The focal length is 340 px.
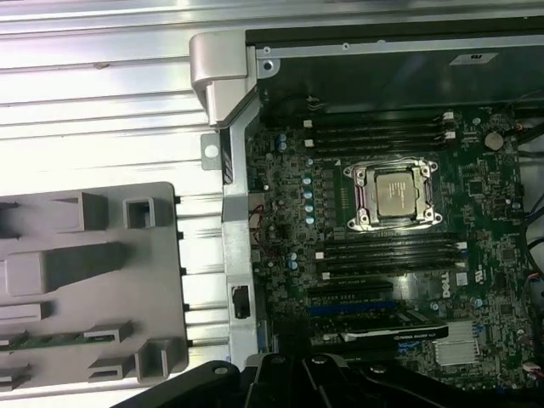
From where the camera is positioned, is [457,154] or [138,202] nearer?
[138,202]

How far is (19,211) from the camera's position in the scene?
363 mm

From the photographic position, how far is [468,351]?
34.7 cm

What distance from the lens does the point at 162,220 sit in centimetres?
35.4

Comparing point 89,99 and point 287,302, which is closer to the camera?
point 287,302

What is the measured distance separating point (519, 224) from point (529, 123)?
0.12 metres

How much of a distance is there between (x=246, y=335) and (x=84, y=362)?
0.26 metres

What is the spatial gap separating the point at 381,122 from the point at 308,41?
177 mm

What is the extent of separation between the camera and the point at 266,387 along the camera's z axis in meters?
0.10

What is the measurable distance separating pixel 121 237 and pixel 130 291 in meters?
0.06

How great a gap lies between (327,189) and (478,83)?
166mm

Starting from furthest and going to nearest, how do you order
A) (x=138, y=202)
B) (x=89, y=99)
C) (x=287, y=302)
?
(x=89, y=99) > (x=287, y=302) > (x=138, y=202)

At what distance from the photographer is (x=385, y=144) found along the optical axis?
0.36 metres

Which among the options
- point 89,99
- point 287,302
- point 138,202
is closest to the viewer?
point 138,202

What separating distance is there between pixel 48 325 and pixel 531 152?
0.57 meters

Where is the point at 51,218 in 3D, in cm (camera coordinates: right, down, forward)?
(-23.8, 1.0, 36.2)

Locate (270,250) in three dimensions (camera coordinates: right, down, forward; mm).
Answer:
(0, 43, 353)

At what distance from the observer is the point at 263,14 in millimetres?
381

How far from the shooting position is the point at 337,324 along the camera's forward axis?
30.5cm

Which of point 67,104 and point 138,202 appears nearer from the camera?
point 138,202

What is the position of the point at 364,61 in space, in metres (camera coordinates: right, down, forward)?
(0.063, -0.100, 0.227)

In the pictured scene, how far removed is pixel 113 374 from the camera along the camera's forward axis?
33.7cm

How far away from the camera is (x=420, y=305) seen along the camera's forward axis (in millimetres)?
356
